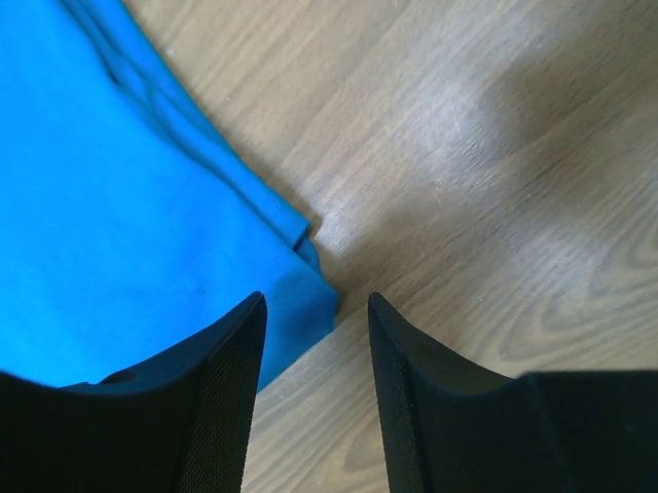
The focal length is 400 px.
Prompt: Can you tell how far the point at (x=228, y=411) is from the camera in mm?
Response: 98 mm.

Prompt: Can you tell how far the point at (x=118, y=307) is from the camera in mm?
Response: 180 mm.

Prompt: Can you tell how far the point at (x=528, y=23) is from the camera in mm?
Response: 140 mm.

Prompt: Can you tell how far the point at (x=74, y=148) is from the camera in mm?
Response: 175 mm.

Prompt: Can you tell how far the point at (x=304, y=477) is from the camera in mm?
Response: 187 mm.

